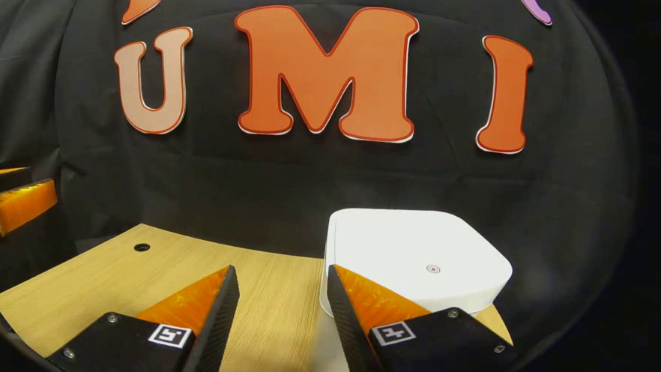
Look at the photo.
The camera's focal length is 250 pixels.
Depth of the wooden worktop seen at (127, 280) from the viewer? Roughly 38.5cm from the viewpoint.
Give the range difference of point (184, 166) relative to point (450, 90). Around 11.7cm deeper.
What is the distance between the camera and the black cloth wall seen at (276, 183)? Somewhere near 52.0cm.
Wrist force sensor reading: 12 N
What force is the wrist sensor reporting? 12 N
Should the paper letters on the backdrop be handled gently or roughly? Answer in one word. Gently
Taking depth into account, what's the distance between the black cloth wall seen at (276, 183) and the wooden worktop seen at (127, 280)? Straight line: 47.7cm.
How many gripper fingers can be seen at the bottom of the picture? Two fingers
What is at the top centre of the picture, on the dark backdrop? It is a big orange cut-out letter M.
